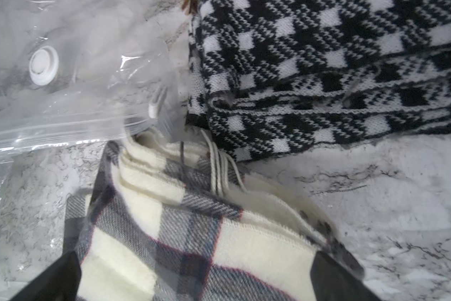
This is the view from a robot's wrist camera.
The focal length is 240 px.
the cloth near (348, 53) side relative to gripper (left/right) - right
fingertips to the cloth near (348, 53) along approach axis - 16 centimeters
